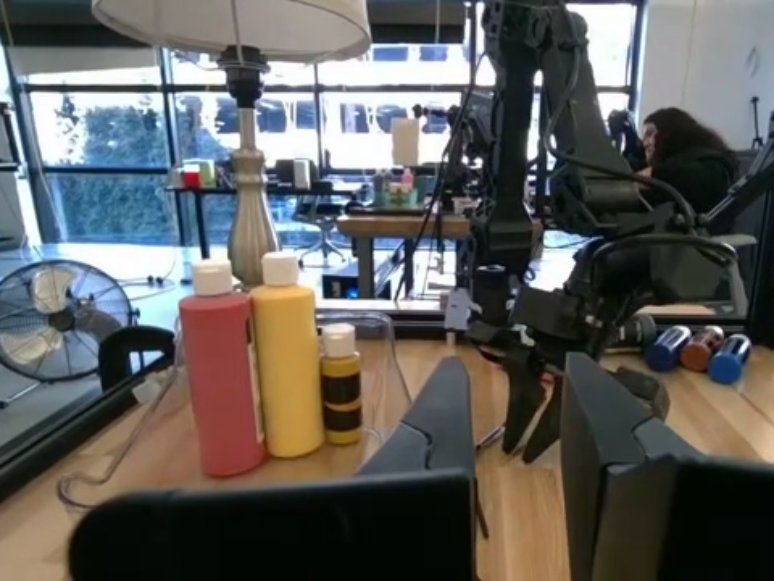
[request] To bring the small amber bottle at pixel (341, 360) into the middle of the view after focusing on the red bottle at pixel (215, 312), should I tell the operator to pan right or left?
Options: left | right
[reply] right
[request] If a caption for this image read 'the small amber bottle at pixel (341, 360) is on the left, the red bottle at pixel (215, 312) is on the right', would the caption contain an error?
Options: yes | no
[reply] yes
